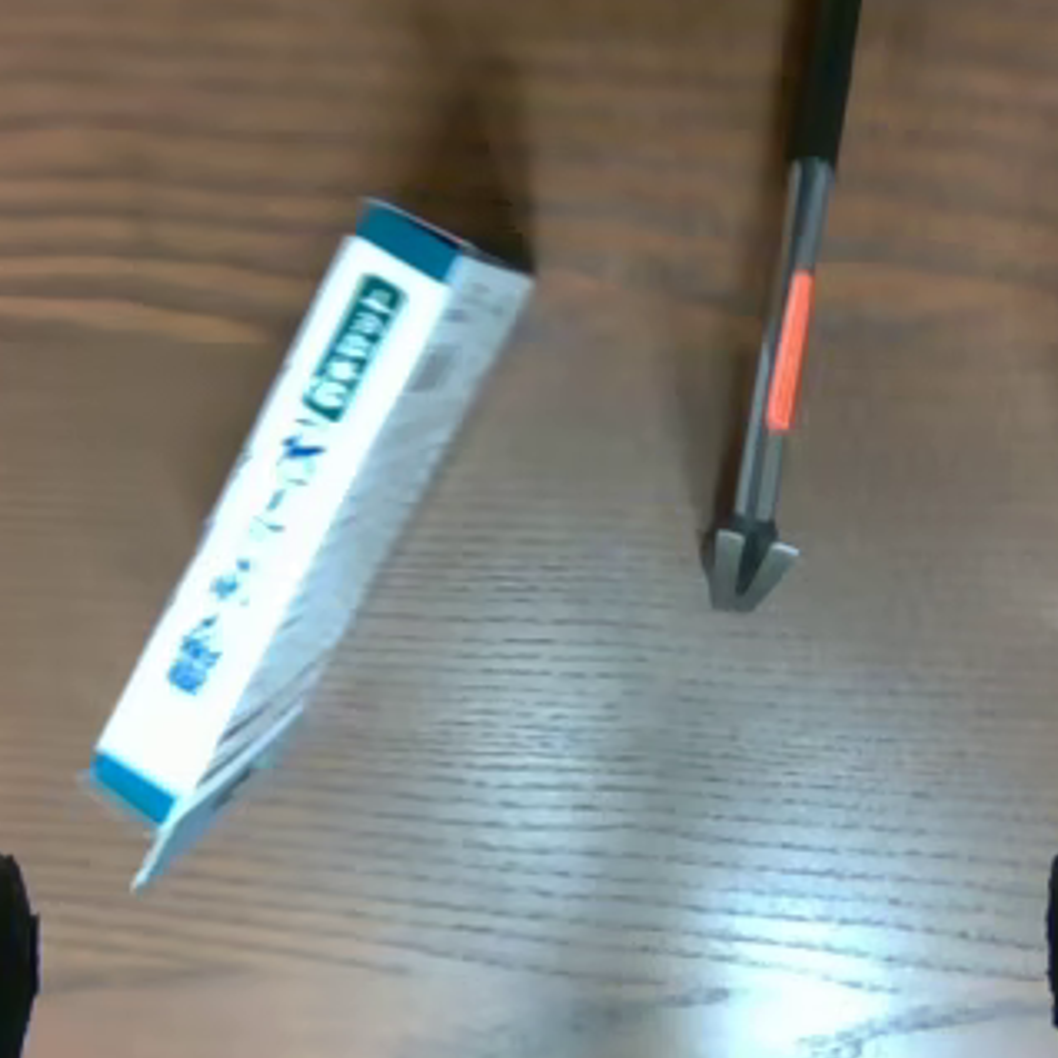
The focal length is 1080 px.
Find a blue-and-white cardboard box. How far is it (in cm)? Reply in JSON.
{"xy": [417, 304], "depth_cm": 19.6}
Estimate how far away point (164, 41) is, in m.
0.264
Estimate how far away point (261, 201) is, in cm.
27.1
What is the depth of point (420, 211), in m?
0.268
